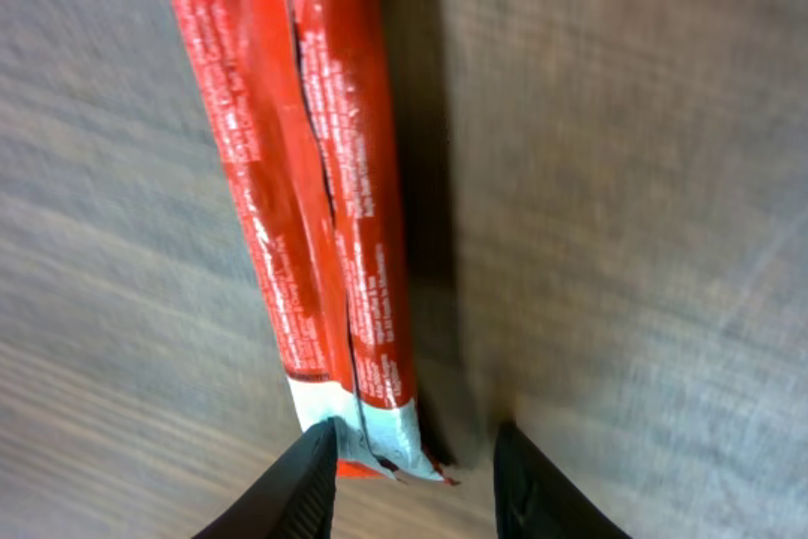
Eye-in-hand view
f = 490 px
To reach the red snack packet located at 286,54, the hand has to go left.
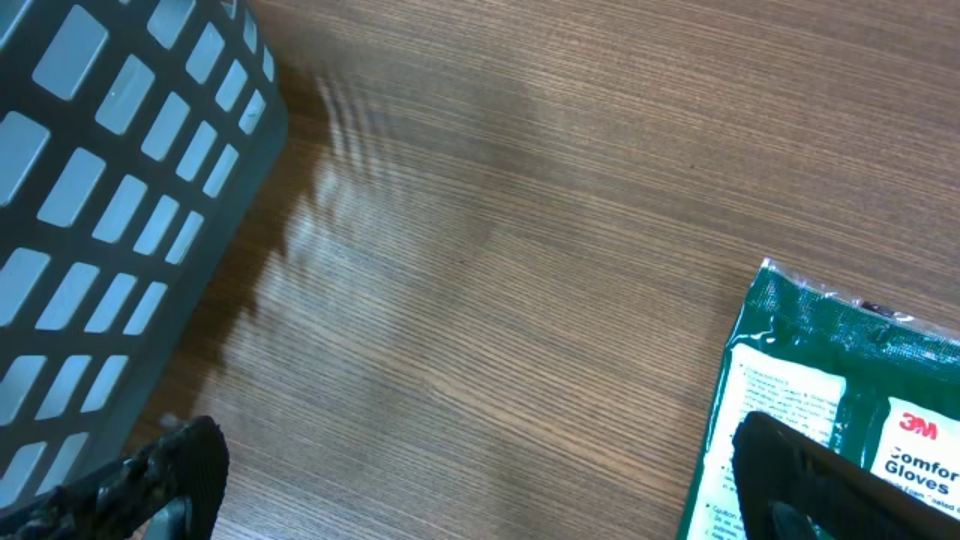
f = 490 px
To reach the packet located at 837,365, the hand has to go right.
